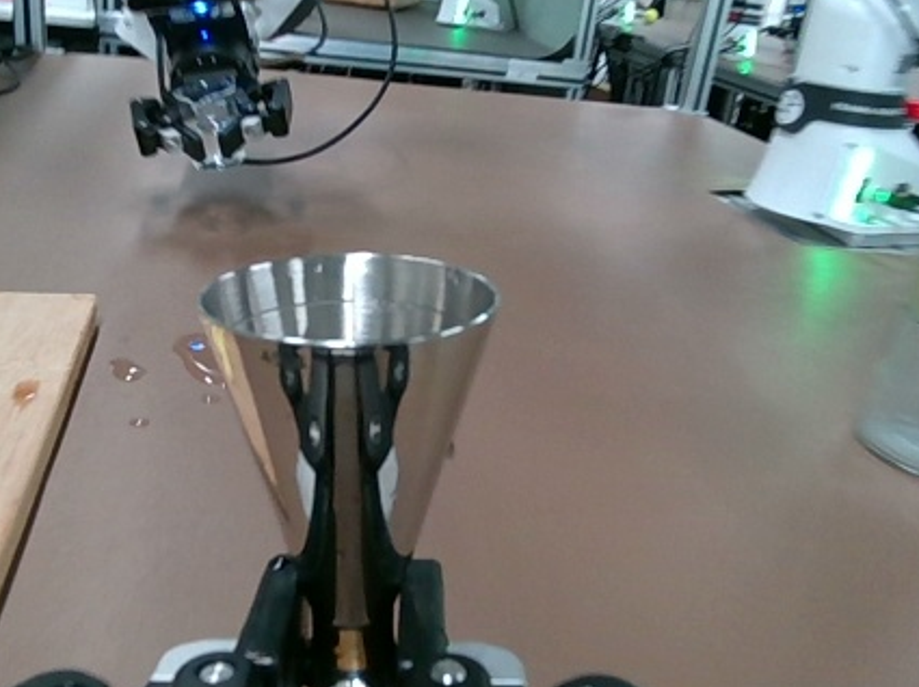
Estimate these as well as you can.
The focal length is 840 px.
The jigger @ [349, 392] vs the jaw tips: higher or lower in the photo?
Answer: In the photo, the jigger @ [349, 392] appears higher than the jaw tips.
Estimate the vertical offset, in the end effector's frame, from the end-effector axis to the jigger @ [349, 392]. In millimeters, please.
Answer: In the tool frame, the up-or-down offset from the tool line to the jigger @ [349, 392] is 51 mm up.
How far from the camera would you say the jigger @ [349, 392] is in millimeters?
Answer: The distance between the lens and the jigger @ [349, 392] is 122 mm.
